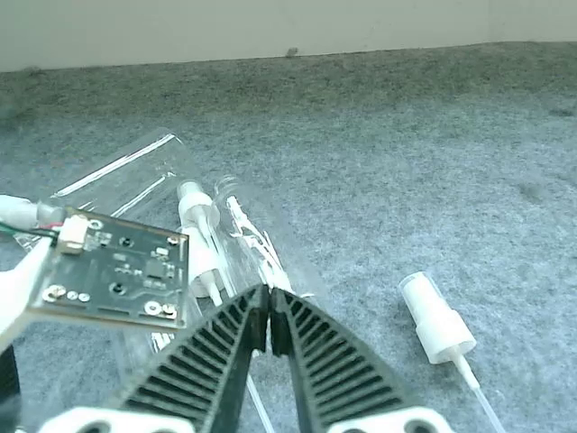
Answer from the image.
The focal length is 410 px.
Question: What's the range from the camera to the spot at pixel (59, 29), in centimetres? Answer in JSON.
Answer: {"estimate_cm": 38.4}

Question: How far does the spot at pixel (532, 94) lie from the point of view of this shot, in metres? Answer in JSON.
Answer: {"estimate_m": 0.350}

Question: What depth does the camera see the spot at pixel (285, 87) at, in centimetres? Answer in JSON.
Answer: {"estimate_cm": 37.1}

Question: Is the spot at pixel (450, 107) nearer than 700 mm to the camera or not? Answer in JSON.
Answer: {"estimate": true}

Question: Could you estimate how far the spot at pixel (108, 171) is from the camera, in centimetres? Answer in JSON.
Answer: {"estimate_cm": 30.1}

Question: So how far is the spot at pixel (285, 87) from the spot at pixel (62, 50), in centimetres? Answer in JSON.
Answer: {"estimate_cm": 22.6}

